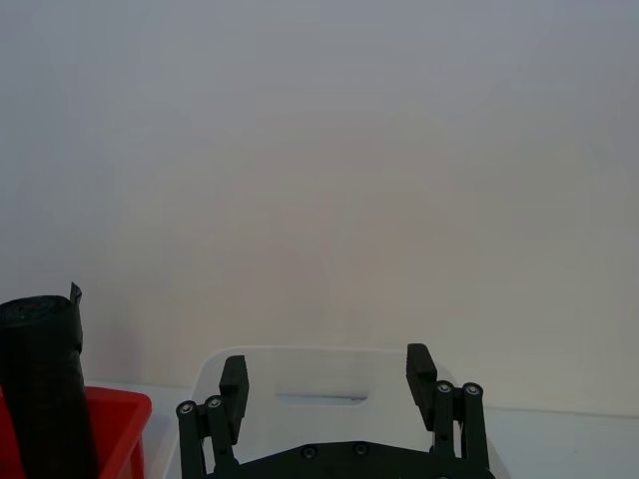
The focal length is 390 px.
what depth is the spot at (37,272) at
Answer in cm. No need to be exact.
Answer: About 37 cm.
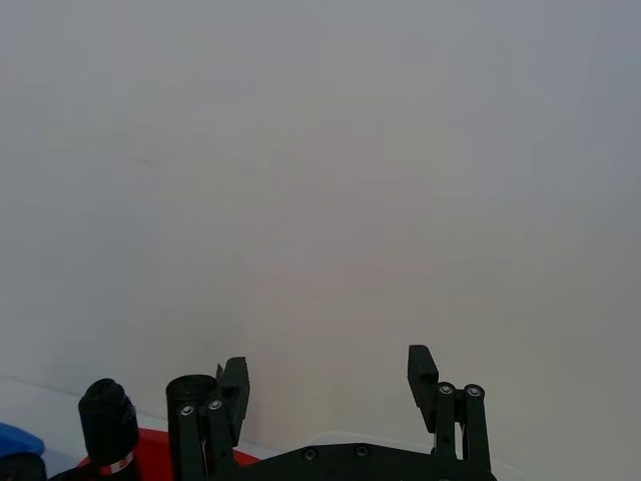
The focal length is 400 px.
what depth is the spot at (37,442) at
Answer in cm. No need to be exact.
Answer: About 41 cm.
